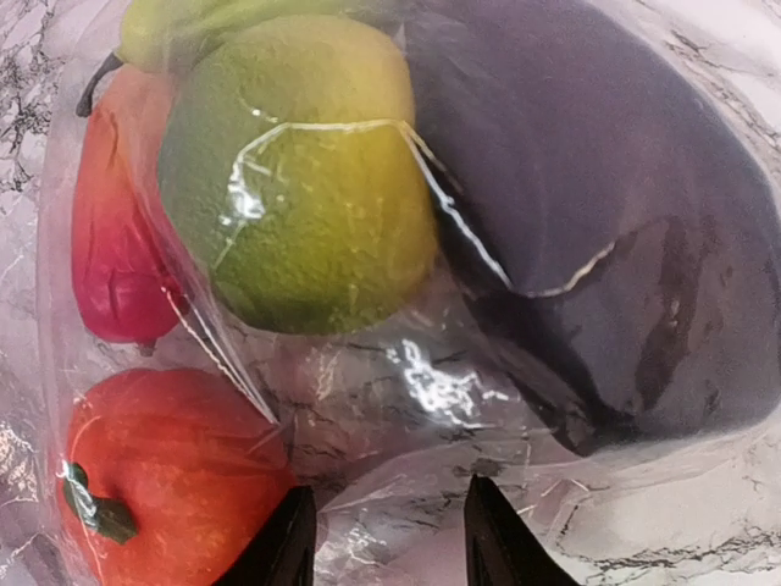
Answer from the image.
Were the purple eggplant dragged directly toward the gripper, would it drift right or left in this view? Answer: left
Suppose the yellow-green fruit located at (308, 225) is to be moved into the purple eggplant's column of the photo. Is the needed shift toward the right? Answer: yes
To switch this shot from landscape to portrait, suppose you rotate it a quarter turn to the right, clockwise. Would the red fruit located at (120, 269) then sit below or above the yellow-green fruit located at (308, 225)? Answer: above
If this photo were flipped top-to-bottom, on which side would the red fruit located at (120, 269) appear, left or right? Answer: left
